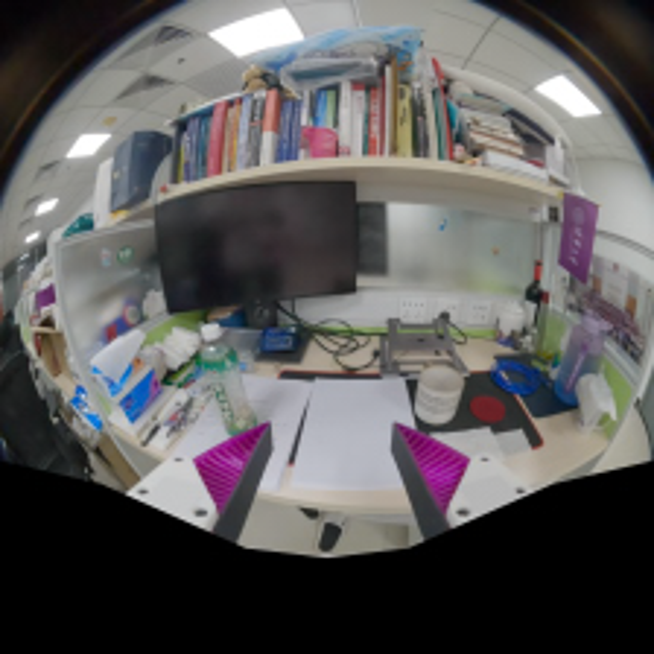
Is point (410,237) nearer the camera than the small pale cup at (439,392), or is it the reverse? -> The small pale cup at (439,392)
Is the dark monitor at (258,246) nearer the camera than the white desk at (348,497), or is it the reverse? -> The white desk
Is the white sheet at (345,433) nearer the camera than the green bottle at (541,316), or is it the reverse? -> The white sheet
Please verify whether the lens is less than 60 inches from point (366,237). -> Yes
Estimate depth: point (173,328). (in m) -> 0.635 metres
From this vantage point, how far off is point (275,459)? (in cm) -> 37.3 centimetres
